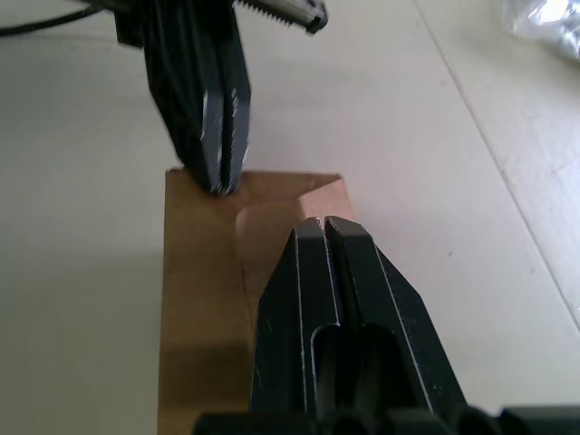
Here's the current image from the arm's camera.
Tell me how far into the scene the point at [150, 22] sits, measured from the camera. I need it in metres.
Answer:
Approx. 0.113 m
Let me know the depth of the point at [230, 59]. I need it in metres.
Answer:
Approx. 0.115 m
Need depth of the point at [178, 53] from the camera. I need it in metres.
Answer:
Approx. 0.106 m
does the point at [303, 19] exceed 0.19 m in distance from the camera
Answer:
No
Report the point-to-point distance between the point at [178, 53] and the point at [150, 22]. I need it in metres.
Answer:
Approx. 0.019 m
i need the depth for the point at [191, 213]
I need it in metres.
Answer:
Approx. 0.111 m
